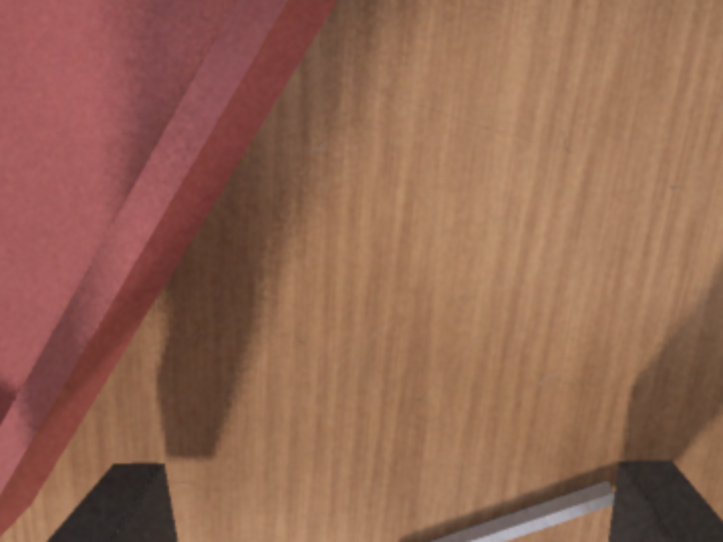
Tell me by how much the spot at pixel column 109, row 389 is farther from the camera than the spot at pixel column 325, row 1. 0.031 m
Looking at this photo, what's the depth of the spot at pixel column 164, row 313? 0.114 m
Measure the straight-line distance from the spot at pixel column 325, row 1 to the spot at pixel column 713, row 466. 0.119 m
